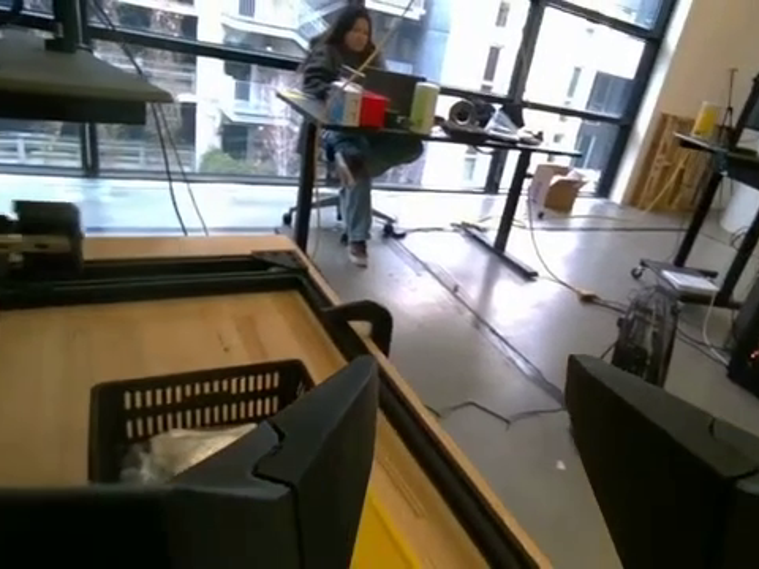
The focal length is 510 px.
Report the horizontal and vertical correction that brings the gripper in line with the black bin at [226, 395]. Roughly is fine.
18 cm left and 18 cm down to line up with the black bin.

If the hand keeps moving straight where it points, how far until the fingertips are level with the black bin? Roughly is fine.
26 cm.

